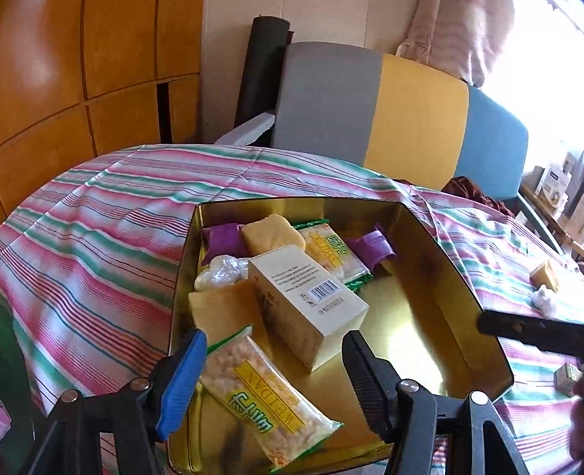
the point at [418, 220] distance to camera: 0.305 m
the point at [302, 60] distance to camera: 0.859 m
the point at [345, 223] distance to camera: 0.347 m
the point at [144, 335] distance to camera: 0.198 m
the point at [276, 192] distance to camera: 0.424 m
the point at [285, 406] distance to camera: 0.135 m
